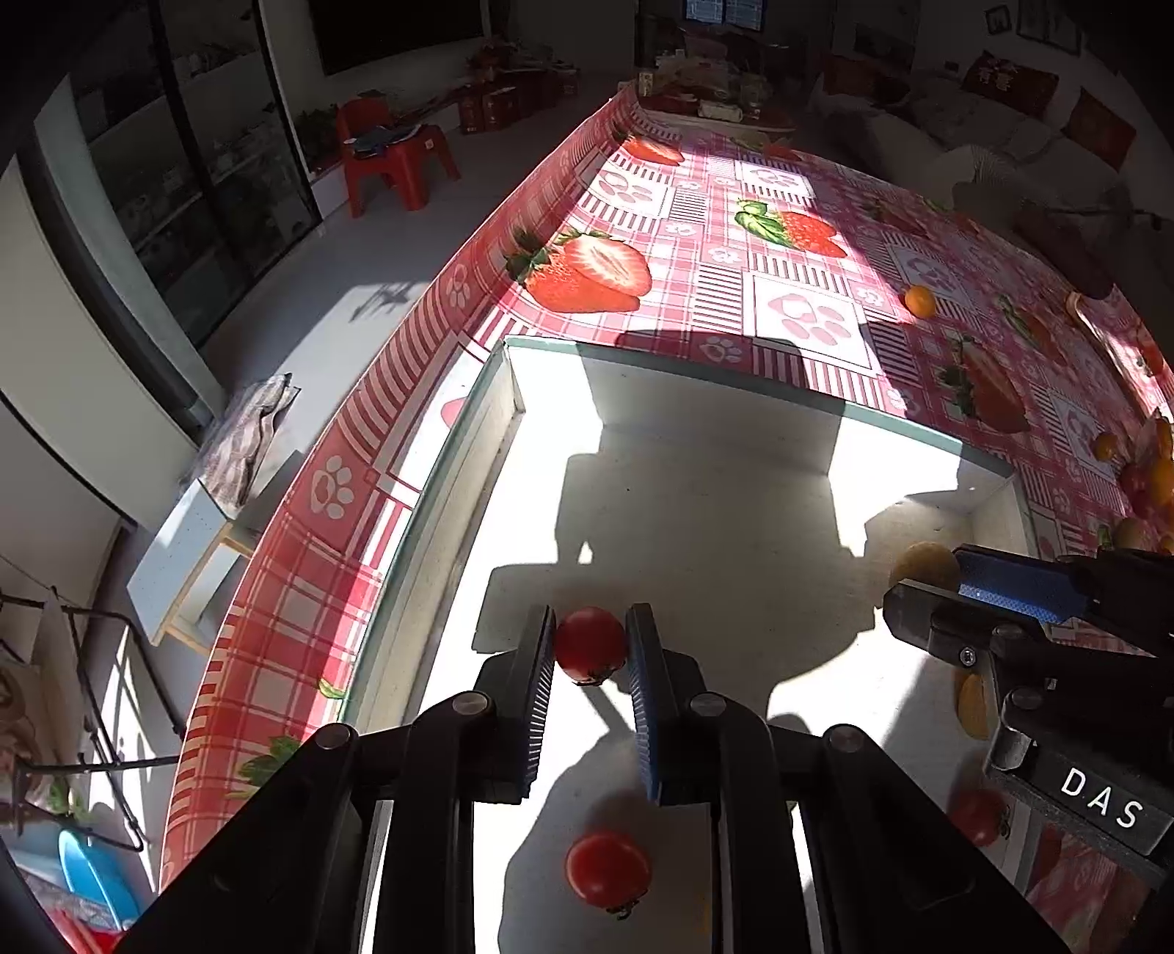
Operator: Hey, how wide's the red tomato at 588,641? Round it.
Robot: 2cm
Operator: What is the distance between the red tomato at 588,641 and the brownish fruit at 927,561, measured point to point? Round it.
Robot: 11cm
